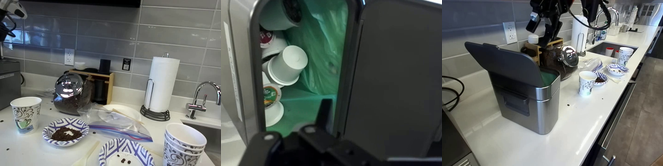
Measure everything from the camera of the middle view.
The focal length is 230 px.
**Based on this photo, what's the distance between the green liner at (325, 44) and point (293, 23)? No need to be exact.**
5 cm

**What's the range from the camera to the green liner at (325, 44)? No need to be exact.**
29 cm

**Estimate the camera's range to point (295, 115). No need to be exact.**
37 cm

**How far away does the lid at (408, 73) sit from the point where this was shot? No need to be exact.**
23 cm

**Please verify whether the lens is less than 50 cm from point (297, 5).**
yes

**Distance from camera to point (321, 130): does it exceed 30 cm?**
no

